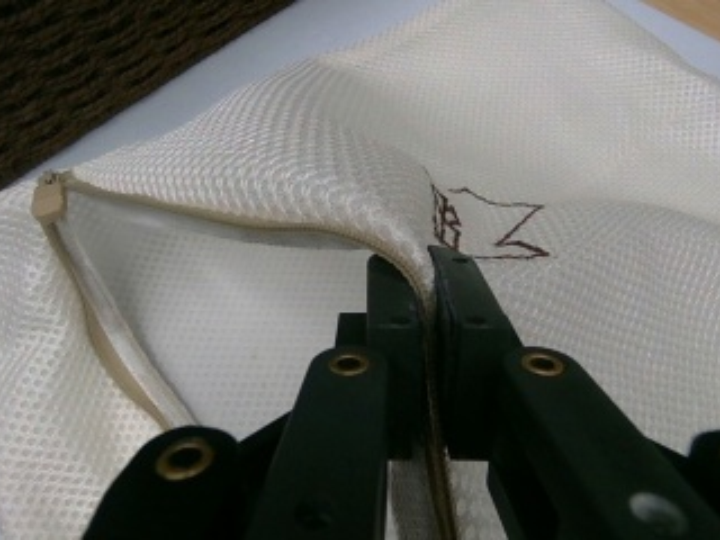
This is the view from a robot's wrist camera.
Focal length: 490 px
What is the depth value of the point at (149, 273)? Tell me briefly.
Somewhere near 211 millimeters.
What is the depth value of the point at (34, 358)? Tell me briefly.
Somewhere near 178 millimeters.
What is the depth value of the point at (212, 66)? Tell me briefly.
Somewhere near 279 millimeters.
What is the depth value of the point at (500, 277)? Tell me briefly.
Somewhere near 206 millimeters.
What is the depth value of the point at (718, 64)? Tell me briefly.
Somewhere near 284 millimeters.
